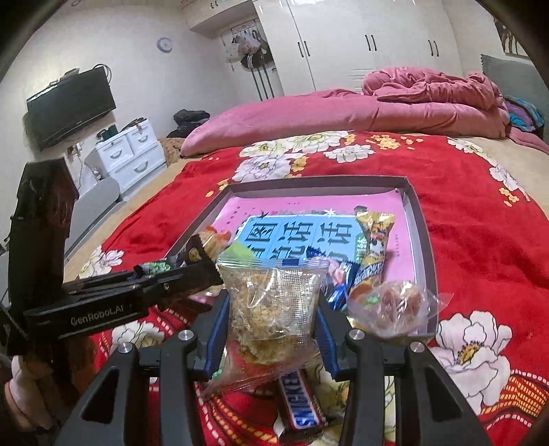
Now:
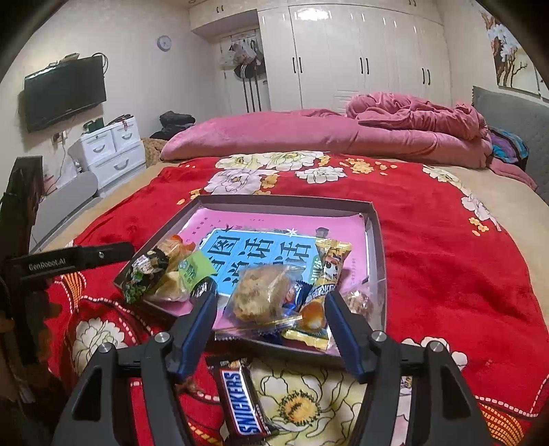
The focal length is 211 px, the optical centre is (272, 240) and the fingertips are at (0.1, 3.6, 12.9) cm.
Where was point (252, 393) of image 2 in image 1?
[308, 384]
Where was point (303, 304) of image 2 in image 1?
[352, 286]
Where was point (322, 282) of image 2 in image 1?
[369, 261]
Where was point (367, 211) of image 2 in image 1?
[402, 186]
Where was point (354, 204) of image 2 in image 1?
[388, 179]
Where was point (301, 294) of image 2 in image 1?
[351, 274]
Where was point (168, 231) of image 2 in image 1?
[201, 224]
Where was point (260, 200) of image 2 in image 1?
[292, 183]
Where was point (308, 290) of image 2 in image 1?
[356, 270]
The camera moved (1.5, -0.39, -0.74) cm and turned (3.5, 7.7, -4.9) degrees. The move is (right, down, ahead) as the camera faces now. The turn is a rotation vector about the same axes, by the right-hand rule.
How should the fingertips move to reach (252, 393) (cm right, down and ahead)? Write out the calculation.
In image 1: (308, 384)
Lens distortion: too large to triangulate
Estimated depth ~ 12.8 cm
Right of the camera ~ -1.5 cm
Down from the camera ~ 11.6 cm
From the fingertips = (right, down, depth) - fingertips = (-1.5, 11.6, 12.8) - (0.1, 3.6, 12.9) = (-1.6, 8.0, -0.1) cm
Between the fingers? no
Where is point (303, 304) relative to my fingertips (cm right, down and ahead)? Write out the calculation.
In image 1: (352, 286)
Lens distortion: too large to triangulate
Estimated depth ~ 17.4 cm
Right of the camera ~ 2.7 cm
Down from the camera ~ 5.5 cm
From the fingertips = (right, down, depth) - fingertips = (2.7, 5.5, 17.4) - (0.1, 3.6, 12.9) = (2.6, 1.9, 4.5) cm
Between the fingers? no
